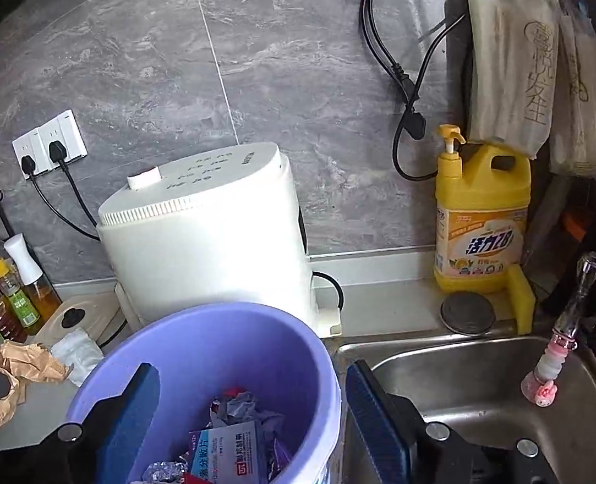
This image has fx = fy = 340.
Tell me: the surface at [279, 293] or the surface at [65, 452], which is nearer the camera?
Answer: the surface at [65, 452]
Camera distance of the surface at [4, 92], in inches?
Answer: about 16 inches
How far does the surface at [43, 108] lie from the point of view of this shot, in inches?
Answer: about 17 inches
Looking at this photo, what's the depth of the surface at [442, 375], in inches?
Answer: about 16 inches
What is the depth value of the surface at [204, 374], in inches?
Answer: about 11 inches
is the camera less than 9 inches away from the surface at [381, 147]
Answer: no
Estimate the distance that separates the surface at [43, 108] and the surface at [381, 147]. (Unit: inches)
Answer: about 22 inches
